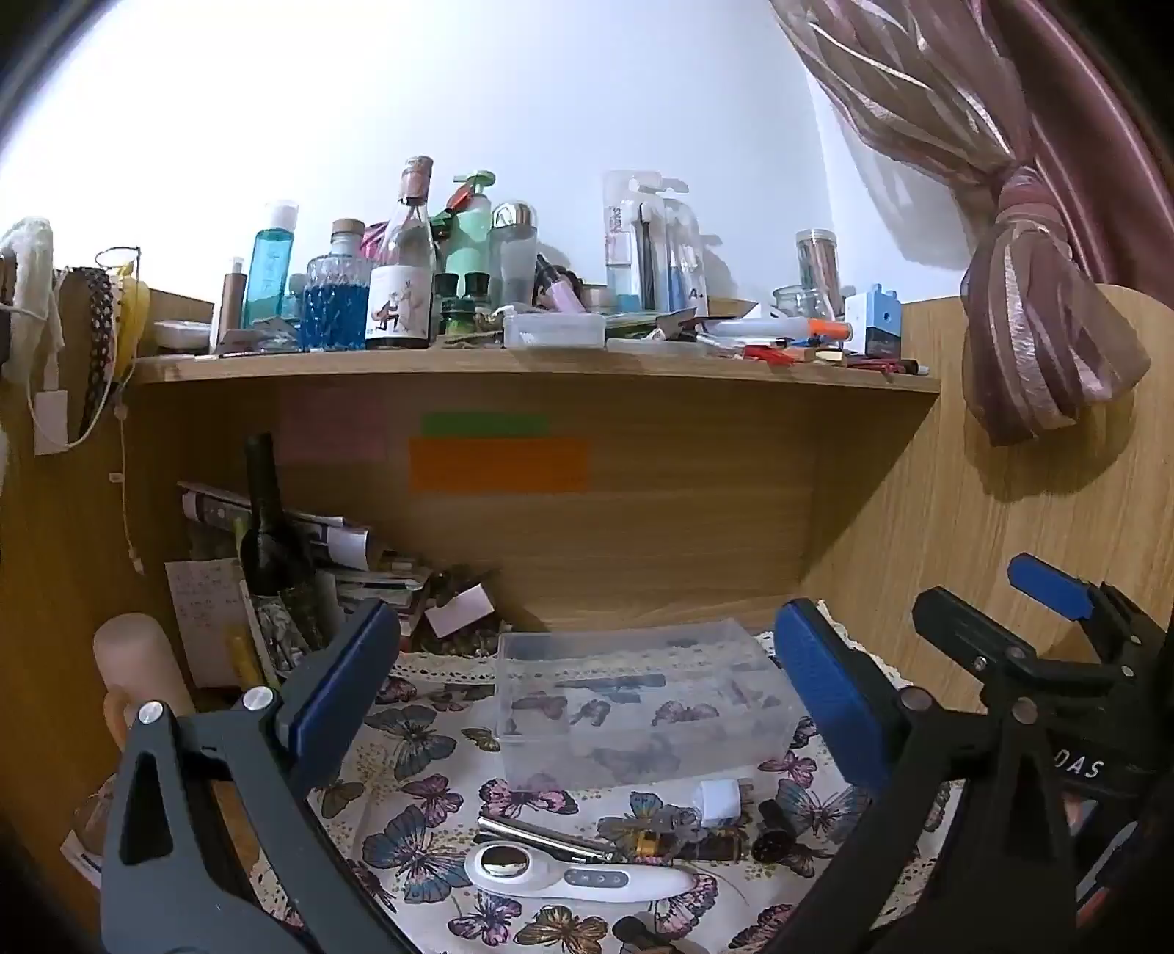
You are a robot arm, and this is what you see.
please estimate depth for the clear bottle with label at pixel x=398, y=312 approx. 0.292 m
